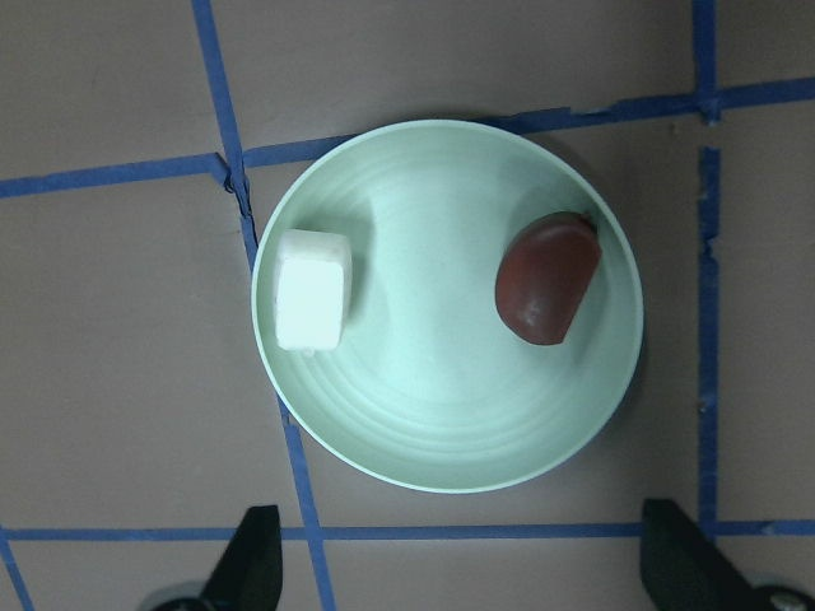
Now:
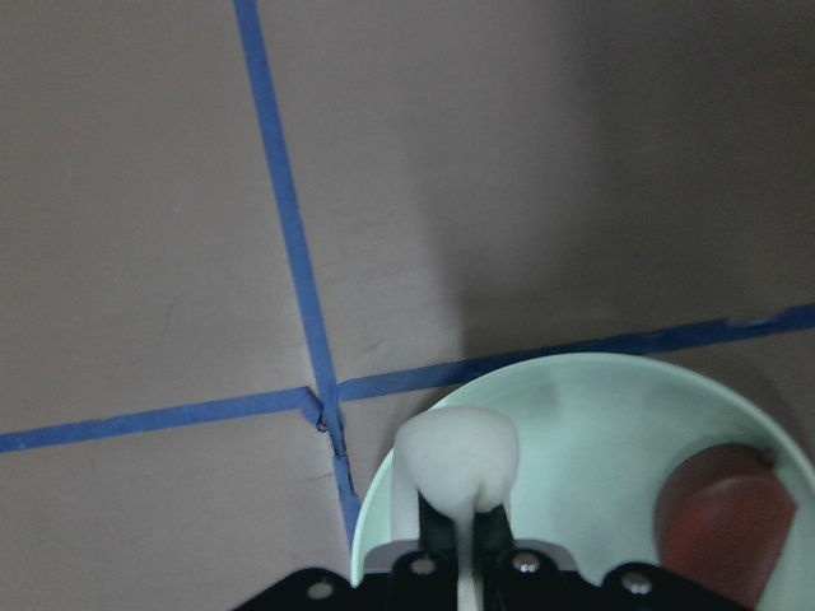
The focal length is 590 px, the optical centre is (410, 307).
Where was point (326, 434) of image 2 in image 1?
[233, 196]
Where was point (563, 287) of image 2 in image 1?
[436, 70]
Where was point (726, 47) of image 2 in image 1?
out of view
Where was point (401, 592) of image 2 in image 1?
on the gripper
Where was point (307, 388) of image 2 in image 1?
[216, 154]
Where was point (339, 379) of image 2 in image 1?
[244, 147]
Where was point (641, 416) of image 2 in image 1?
[491, 188]
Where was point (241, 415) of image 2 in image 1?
[161, 177]
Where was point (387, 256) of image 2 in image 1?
[285, 33]
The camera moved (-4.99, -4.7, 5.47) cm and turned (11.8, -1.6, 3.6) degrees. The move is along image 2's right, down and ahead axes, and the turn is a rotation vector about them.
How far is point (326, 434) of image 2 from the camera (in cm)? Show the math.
Same point in image 1: (233, 196)
Lens distortion: small
With the camera's turn undone = (233, 196) rotated by (-11.8, 1.6, -3.6) degrees = (251, 330)
Parallax in y = 330 - 434 = -104 px
Pixels from centre = 330 - 307 = 23 px
Depth = (focal length * move down - pixels from centre * move ahead) / parallax = (590 * (-4.7) - 23 * 5.47) / (-104) = (-2773 - 125.81) / (-104) = -2898.81 / (-104) = 27.9 cm
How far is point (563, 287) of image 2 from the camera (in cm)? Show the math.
Same point in image 1: (436, 70)
Lens distortion: small
With the camera's turn undone = (436, 70) rotated by (-11.8, 1.6, -3.6) degrees = (440, 200)
Parallax in x = 440 - 563 = -123 px
Pixels from centre = 440 - 410 = 30 px
Depth = (focal length * move right - pixels from centre * move ahead) / parallax = (590 * (-4.99) - 30 * 5.47) / (-123) = (-2944.1 - 164.1) / (-123) = -3108.2 / (-123) = 25.3 cm
